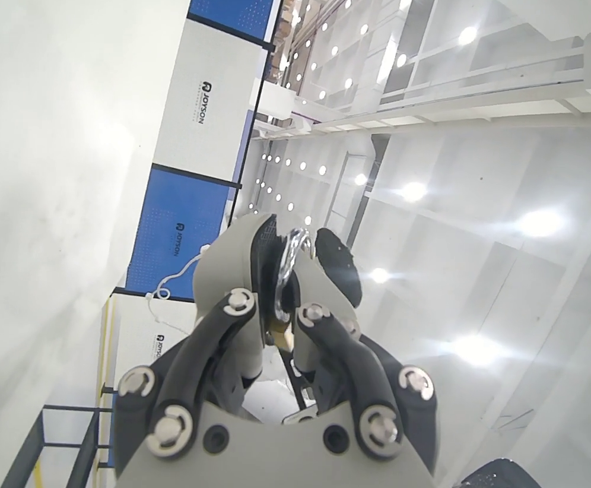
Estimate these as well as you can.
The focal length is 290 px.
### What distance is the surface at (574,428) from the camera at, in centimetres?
approximately 456.2 cm

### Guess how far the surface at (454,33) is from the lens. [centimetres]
approximately 724.4 cm

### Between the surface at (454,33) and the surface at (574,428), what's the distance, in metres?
approximately 9.091 m

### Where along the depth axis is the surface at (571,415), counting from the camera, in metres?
approximately 4.639 m

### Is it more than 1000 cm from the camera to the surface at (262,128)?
yes

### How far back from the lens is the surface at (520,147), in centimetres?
approximately 612.4 cm

